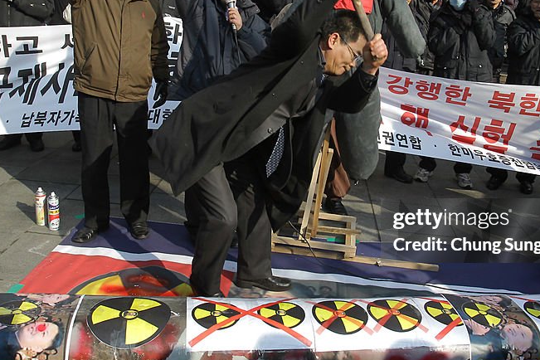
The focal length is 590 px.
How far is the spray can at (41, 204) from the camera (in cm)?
405.5
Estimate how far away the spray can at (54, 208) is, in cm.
400.8
